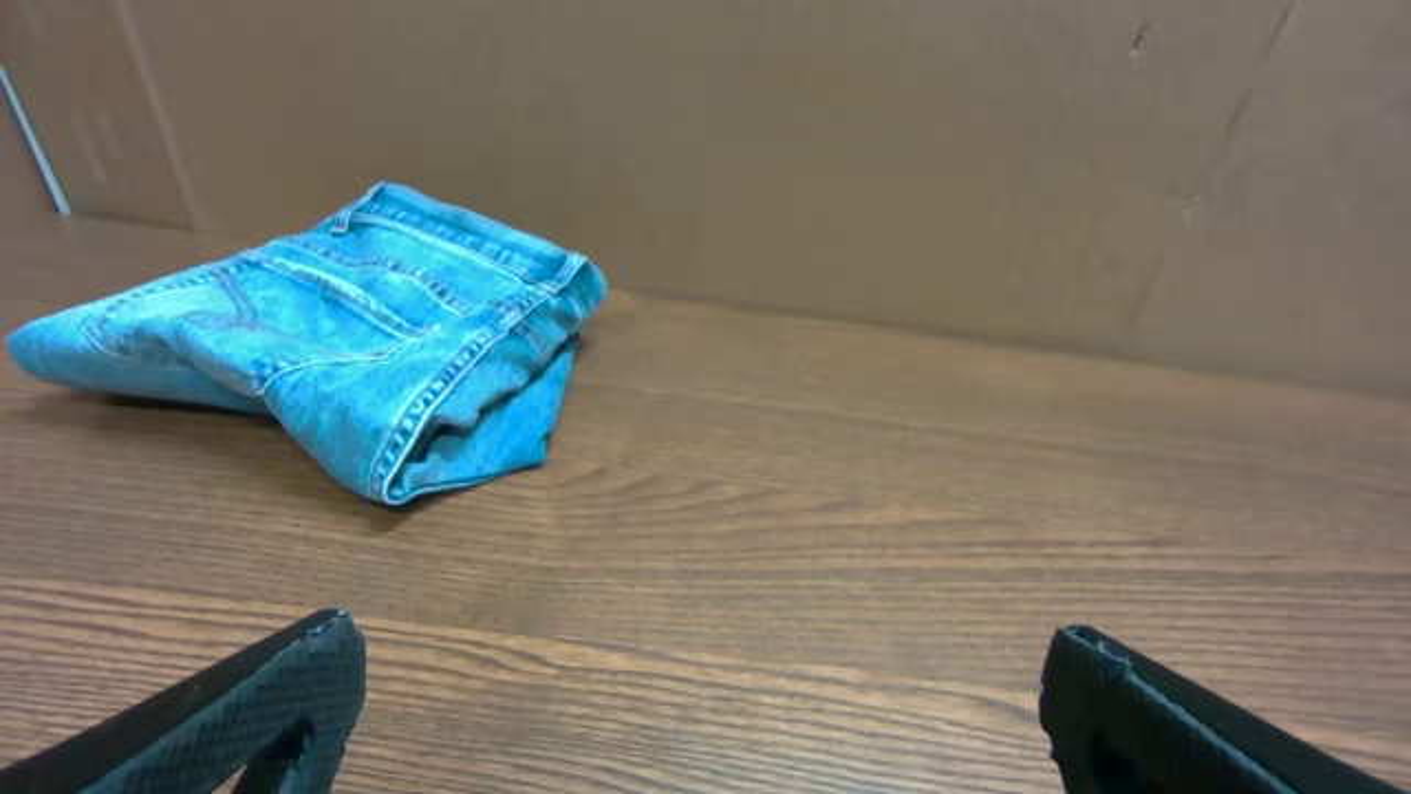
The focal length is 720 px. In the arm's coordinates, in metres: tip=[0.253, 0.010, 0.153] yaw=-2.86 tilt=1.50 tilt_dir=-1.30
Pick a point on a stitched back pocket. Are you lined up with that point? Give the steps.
Stitched back pocket: pixel (248, 318)
Where the gripper would land, going straight down: below the picture
Error right in the picture ≈ -0.225 m
Error up in the picture ≈ 0.270 m
Picture right, in the arm's axes = (cos(yaw), sin(yaw)) = (cos(-2.86), sin(-2.86)) = (-0.961, -0.278)
Picture up, in the arm's axes = (-sin(yaw), cos(yaw)) = (0.278, -0.961)
Move = error right × picture right + error up × picture up = -0.225 × (-0.961, -0.278) + 0.270 × (0.278, -0.961) = (0.291, -0.197) m
Goal = tip + move = (0.253, 0.010) + (0.291, -0.197) = (0.544, -0.187) m
Length of the move = √(0.291² + (-0.197)²) = 0.351 m
Lined up (within 0.02 m)? 0.351 ≥ 0.02, so no
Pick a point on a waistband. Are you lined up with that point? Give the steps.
Waistband: pixel (521, 252)
Where the gripper would land, going straight down: below the picture
Error right in the picture ≈ -0.113 m
Error up in the picture ≈ 0.392 m
Picture right, in the arm's axes = (cos(yaw), sin(yaw)) = (cos(-2.86), sin(-2.86)) = (-0.961, -0.278)
Picture up, in the arm's axes = (-sin(yaw), cos(yaw)) = (0.278, -0.961)
Move = error right × picture right + error up × picture up = -0.113 × (-0.961, -0.278) + 0.392 × (0.278, -0.961) = (0.218, -0.345) m
Goal = tip + move = (0.253, 0.010) + (0.218, -0.345) = (0.471, -0.335) m
Length of the move = √(0.218² + (-0.345)²) = 0.408 m
Lined up (within 0.02 m)? 0.408 ≥ 0.02, so no
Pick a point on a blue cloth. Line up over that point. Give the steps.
Blue cloth: pixel (380, 329)
Where the gripper would land, going straight down: below the picture
Error right in the picture ≈ -0.169 m
Error up in the picture ≈ 0.299 m
Picture right, in the arm's axes = (cos(yaw), sin(yaw)) = (cos(-2.86), sin(-2.86)) = (-0.961, -0.278)
Picture up, in the arm's axes = (-sin(yaw), cos(yaw)) = (0.278, -0.961)
Move = error right × picture right + error up × picture up = -0.169 × (-0.961, -0.278) + 0.299 × (0.278, -0.961) = (0.246, -0.240) m
Goal = tip + move = (0.253, 0.010) + (0.246, -0.240) = (0.499, -0.230) m
Length of the move = √(0.246² + (-0.240)²) = 0.344 m
Lined up to begin with (within 0.02 m)? 0.344 ≥ 0.02, so no
